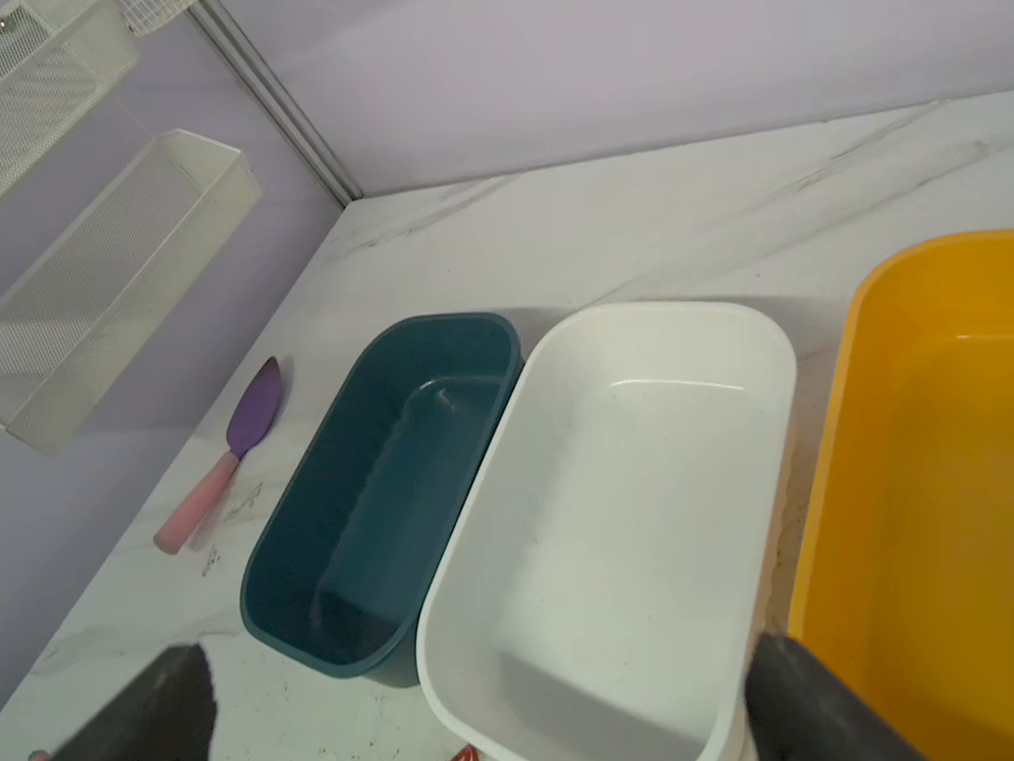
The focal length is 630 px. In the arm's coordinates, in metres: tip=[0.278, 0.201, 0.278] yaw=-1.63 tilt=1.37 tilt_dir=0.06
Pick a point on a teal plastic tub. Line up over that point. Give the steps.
Teal plastic tub: at (381, 469)
Going straight down, the gripper lands: below the image
Error right in the image ≈ -0.228 m
Error up in the image ≈ 0.279 m
Image right, in the arm's axes = (cos(yaw), sin(yaw)) = (cos(-1.63), sin(-1.63)) = (-0.059, -0.998)
Image up, in the arm's axes = (-sin(yaw), cos(yaw)) = (0.998, -0.059)
Move = error right × image right + error up × image up = -0.228 × (-0.059, -0.998) + 0.279 × (0.998, -0.059) = (0.292, 0.211) m
New position = tip + move = (0.278, 0.201) + (0.292, 0.211) = (0.570, 0.412) m
Length of the move = √(0.292² + 0.211²) = 0.360 m
Already lined up (within 0.02 m)? 0.360 ≥ 0.02, so no
